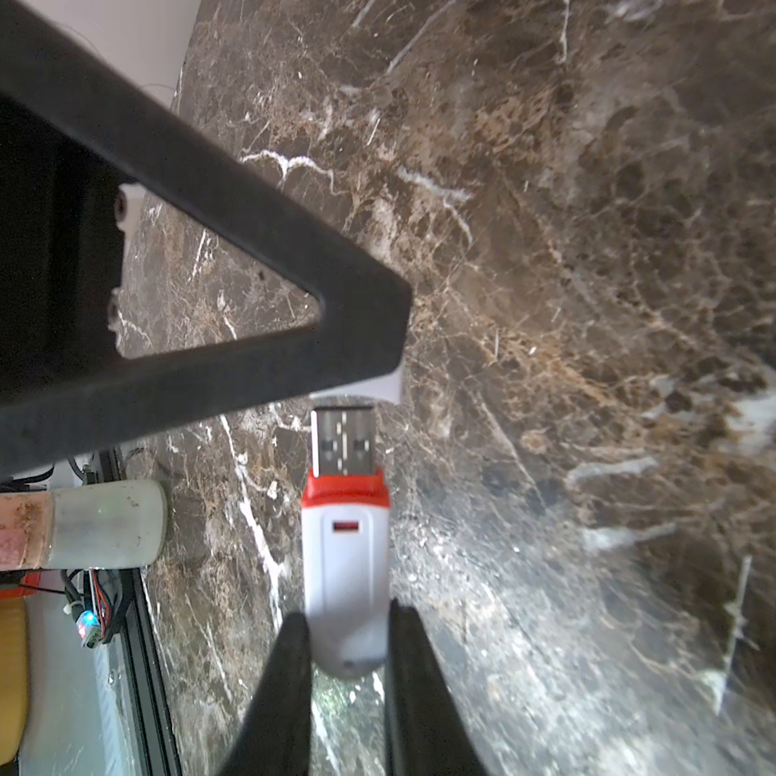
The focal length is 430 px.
| viewer distance to the usb drive at pixel (346, 502) | 8 centimetres |
| the usb drive at pixel (346, 502) span | 5 centimetres |
